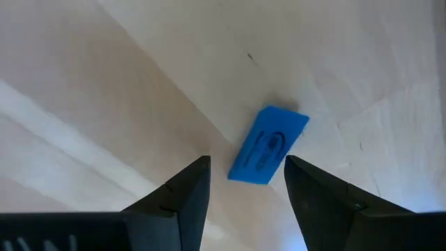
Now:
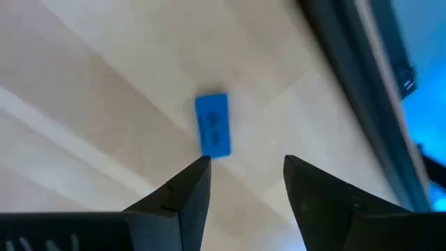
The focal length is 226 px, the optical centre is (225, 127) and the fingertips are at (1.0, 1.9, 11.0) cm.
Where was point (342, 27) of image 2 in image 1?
out of view
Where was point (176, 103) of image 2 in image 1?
[232, 113]
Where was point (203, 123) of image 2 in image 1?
[258, 142]
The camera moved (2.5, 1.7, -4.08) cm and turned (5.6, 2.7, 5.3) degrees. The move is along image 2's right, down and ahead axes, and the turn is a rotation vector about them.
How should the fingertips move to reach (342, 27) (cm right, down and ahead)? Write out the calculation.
In image 1: out of view, so can't triangulate
Depth by eye ≈ 12.1 cm
Right of the camera = (x − centre x) × depth / focal length = (342 − 225) × 12.1 / 226 = 6.3 cm
Down from the camera = (y − centre y) × depth / focal length = (27 − 127) × 12.1 / 226 = -5.4 cm
Offset = (right, down, depth) − fingertips = (6.3, -5.4, 12.1) − (1.0, 1.9, 11.0) = (5.3, -7.3, 1.1) cm
Would closing now pinch that exact spot? no
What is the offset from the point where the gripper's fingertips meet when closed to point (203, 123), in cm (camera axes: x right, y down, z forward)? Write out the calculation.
In image 1: (258, 142)
Lens distortion: small
With the camera's turn undone = (258, 142) rotated by (-5.6, -2.7, -5.3) degrees = (250, 162)
Disparity in x = 250 − 203 = 47 px
Pixels from centre = 250 − 225 = 25 px
Depth = (focal length × move right − pixels from centre × move ahead) / disparity = (226 × 2.5 − 25 × (-4.08)) / 47 = (565 − (-102)) / 47 = 667 / 47 = 14.2 cm
Right of the camera = (x − centre x) × depth / focal length = (203 − 225) × 14.2 / 226 = -1.4 cm
Down from the camera = (y − centre y) × depth / focal length = (123 − 127) × 14.2 / 226 = -0.3 cm
Offset = (right, down, depth) − fingertips = (-1.4, -0.3, 14.2) − (1.0, 1.9, 11.0) = (-2.4, -2.2, 3.2) cm
Would closing now pinch that exact spot? no
